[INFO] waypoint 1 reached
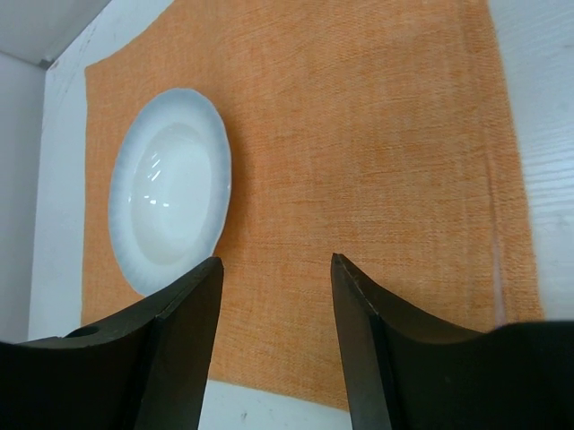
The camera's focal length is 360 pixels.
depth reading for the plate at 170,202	32.7 cm
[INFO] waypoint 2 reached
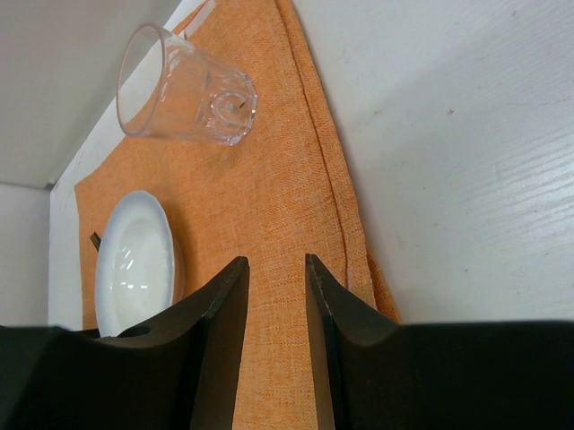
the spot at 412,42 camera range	21.7 cm
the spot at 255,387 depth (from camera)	24.7 cm
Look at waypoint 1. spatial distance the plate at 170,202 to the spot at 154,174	3.6 cm
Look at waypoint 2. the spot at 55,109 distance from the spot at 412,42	61.9 cm
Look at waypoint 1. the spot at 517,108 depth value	17.8 cm
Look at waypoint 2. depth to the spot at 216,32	34.2 cm
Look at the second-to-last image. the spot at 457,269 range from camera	17.1 cm
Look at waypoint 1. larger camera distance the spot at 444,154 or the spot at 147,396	The spot at 444,154
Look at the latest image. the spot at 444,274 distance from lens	18.9 cm
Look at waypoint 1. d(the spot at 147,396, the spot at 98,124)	46.2 cm
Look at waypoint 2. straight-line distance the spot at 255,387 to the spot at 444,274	15.1 cm
